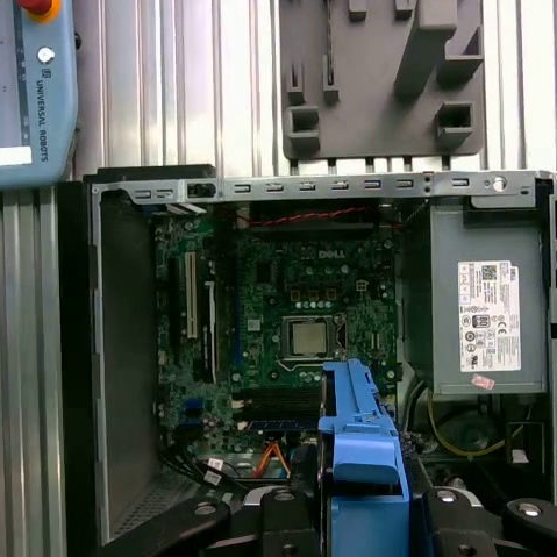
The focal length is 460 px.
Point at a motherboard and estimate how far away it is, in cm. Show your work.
Pixel: (259, 306)
Edge pixels: (158, 336), (395, 331)
Size in pixels = sqrt((395 - 158)^2 + (336 - 331)^2) = 237 px
True size ≈ 24.1 cm
Distance from the camera = focal length * true size / size in pixels = 460 * 24.1 / 237 = 46.8 cm
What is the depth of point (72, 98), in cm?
44.6
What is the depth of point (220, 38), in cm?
48.4
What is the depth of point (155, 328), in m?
0.47
